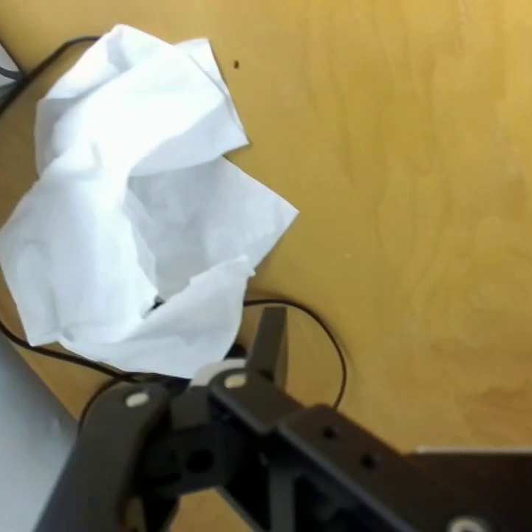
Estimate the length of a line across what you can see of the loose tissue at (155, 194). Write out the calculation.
Real size ≈ 20.0 cm
Opposite edges: (102, 363), (205, 39)
Size in pixels = √((205 - 102)² + (363 - 39)²) = 340 px
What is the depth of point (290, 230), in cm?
36.1
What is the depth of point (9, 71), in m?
0.31
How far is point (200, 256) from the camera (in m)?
0.35
